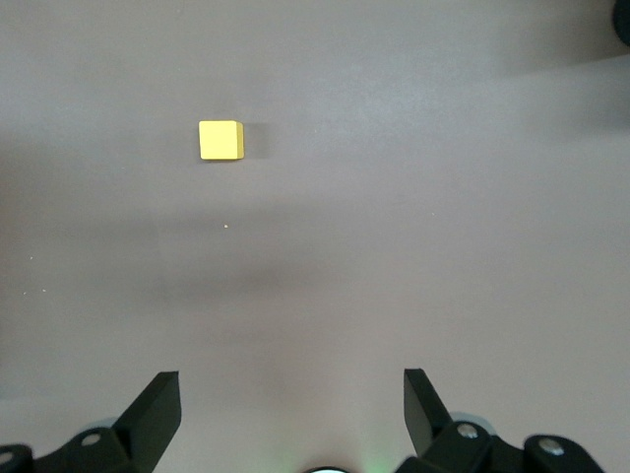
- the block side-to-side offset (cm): left 10.9
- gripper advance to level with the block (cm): 34.7
